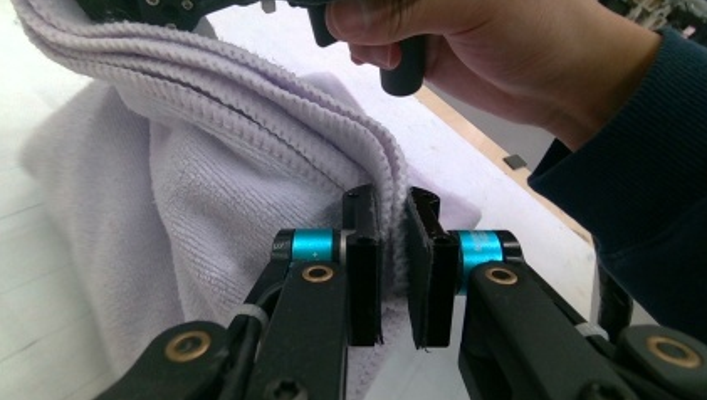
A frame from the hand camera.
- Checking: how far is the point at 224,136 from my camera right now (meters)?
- approximately 0.108m
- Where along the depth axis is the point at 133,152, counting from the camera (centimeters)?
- approximately 16.1cm
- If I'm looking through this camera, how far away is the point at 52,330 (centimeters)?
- approximately 13.4cm
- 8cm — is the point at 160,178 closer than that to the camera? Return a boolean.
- false
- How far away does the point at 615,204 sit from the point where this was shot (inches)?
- approximately 6.3in
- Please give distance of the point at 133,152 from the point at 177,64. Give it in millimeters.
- approximately 77mm
